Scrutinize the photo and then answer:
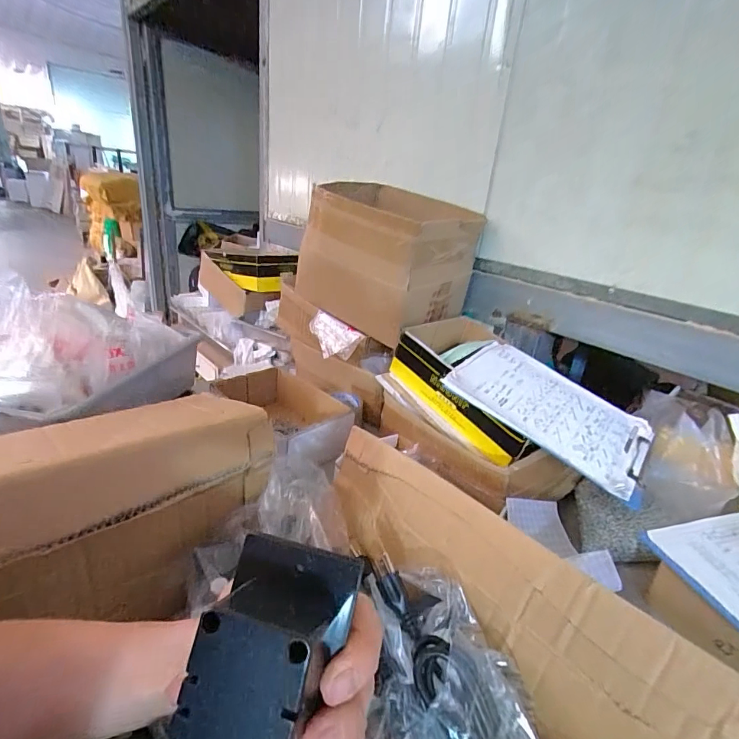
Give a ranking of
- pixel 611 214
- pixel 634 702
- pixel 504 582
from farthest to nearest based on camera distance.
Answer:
pixel 611 214 > pixel 504 582 > pixel 634 702

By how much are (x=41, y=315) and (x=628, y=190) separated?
38.95 inches

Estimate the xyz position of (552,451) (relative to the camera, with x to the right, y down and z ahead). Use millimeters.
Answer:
(262, 117, 610)

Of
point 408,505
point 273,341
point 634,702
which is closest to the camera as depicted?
point 634,702

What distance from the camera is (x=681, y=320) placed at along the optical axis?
0.69m

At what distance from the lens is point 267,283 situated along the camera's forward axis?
1314mm

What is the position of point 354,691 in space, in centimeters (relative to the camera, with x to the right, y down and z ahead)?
(-0.6, 12.8, 16.9)

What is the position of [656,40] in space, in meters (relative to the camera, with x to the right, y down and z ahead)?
(0.447, -0.512, 0.663)

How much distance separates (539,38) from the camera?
0.80 m

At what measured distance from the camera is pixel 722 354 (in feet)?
2.17

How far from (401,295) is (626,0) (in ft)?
1.89

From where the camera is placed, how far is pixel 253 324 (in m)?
1.31

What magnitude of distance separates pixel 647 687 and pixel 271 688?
35.4cm

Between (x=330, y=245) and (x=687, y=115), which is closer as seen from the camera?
(x=687, y=115)

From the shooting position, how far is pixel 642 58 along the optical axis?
686mm

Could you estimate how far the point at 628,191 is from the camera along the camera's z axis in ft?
2.38

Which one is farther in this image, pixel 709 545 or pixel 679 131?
pixel 679 131

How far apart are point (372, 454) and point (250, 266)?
0.94 meters

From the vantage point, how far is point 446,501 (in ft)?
1.57

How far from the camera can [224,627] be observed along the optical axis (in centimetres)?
14.9

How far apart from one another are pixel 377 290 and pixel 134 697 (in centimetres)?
71.1

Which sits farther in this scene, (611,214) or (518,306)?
(518,306)

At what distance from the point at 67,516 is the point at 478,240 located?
2.798 feet
